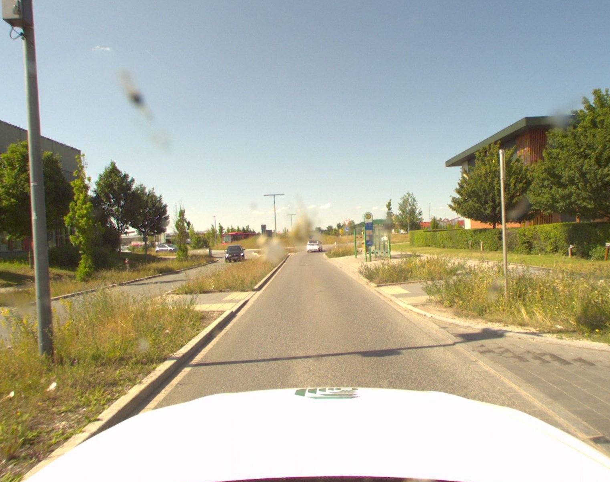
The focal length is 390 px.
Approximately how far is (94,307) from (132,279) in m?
14.8

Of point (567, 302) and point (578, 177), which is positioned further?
point (578, 177)

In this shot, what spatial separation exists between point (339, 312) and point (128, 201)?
34.9 meters

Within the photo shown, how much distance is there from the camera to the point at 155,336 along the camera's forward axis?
5.50m

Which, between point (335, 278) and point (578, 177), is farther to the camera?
point (335, 278)

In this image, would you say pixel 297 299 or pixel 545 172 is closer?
pixel 297 299

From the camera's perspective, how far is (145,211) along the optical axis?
43.4m

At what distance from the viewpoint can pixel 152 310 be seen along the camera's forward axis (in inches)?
299

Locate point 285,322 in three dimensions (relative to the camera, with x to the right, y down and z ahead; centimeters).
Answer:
(-37, 155, 751)

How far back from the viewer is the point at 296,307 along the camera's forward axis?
9.30 meters

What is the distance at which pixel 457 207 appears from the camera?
25691 millimetres

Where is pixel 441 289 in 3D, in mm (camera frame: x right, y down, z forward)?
(2959, 1038, 8297)

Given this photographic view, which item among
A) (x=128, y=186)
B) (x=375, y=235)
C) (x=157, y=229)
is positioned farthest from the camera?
(x=157, y=229)

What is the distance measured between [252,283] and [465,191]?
1665 cm

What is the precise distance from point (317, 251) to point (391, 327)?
4102 centimetres

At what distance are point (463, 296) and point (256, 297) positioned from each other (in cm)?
566

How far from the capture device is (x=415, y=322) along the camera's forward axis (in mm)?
7042

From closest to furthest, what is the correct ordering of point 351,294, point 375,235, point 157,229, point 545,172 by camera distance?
point 351,294, point 545,172, point 375,235, point 157,229

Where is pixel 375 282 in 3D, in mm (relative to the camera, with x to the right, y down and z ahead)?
(2385, 1367, 12948)

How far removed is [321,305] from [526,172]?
18832 mm

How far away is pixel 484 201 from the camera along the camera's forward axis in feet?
75.4

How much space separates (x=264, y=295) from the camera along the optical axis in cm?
1139

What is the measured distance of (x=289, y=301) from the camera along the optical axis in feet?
33.7
